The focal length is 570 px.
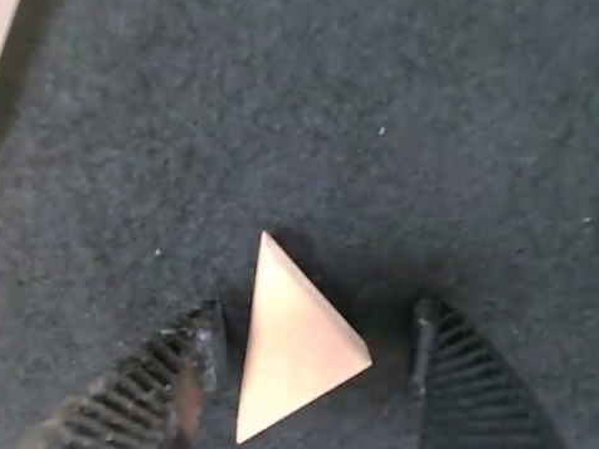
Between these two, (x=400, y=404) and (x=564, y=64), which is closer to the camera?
(x=564, y=64)

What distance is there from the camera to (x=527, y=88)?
0.326 ft

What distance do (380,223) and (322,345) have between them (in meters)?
0.03

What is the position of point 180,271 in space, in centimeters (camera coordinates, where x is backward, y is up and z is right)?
(-11.1, -0.9, -2.3)

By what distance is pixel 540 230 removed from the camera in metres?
0.11

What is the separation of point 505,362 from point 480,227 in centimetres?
2.5

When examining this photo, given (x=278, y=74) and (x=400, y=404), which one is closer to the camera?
(x=278, y=74)

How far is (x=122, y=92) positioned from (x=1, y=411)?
0.264 ft

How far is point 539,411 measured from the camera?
3.63 inches

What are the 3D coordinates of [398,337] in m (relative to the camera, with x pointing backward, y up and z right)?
(-0.120, -0.024, 0.020)

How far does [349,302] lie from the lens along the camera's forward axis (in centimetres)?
11.6

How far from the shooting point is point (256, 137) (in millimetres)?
100

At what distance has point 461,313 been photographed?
0.12 metres

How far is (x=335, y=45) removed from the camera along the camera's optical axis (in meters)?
0.09

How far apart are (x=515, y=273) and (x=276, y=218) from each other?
0.158 feet

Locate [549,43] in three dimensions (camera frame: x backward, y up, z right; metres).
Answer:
(-0.096, 0.029, 0.040)

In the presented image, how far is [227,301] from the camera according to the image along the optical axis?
0.375 feet

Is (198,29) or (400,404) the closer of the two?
(198,29)

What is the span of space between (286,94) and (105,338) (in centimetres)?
6.3

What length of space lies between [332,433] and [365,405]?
0.01 metres

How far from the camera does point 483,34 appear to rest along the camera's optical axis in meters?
0.10
